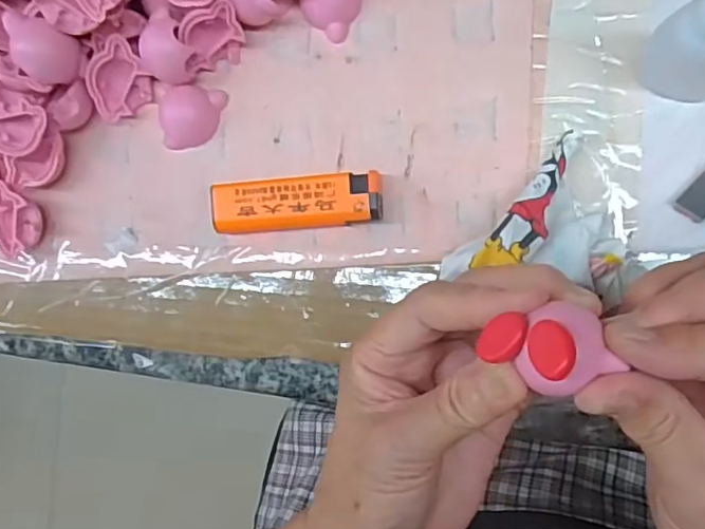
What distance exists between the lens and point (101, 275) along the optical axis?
319 millimetres

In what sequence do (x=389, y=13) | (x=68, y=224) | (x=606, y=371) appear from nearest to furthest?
(x=606, y=371) → (x=389, y=13) → (x=68, y=224)

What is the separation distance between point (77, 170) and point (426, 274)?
18.9 centimetres

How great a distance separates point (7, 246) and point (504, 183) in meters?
0.249

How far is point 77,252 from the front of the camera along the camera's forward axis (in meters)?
0.325

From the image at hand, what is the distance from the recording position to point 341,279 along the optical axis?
0.944ft

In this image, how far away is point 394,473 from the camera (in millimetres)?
199

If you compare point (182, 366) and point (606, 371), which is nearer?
point (606, 371)

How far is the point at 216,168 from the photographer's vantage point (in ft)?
1.017

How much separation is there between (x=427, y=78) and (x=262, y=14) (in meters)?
0.082

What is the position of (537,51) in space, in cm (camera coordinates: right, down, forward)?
(8.4, -9.5, 27.4)

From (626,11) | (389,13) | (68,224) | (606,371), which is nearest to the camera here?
(606,371)

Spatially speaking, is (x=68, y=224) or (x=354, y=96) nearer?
(x=354, y=96)

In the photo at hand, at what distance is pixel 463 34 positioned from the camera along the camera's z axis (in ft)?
0.932

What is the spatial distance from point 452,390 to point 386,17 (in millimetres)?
185

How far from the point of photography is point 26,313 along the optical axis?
0.331m

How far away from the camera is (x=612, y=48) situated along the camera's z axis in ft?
0.872

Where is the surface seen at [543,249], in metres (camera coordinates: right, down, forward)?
(0.083, -0.006, 0.255)

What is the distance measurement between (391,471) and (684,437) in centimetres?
9.2

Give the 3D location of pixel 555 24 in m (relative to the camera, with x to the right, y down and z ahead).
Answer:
(0.092, -0.107, 0.273)

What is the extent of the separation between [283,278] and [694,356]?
187mm

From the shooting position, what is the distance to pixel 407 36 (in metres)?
0.290

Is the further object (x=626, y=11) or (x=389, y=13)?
(x=389, y=13)
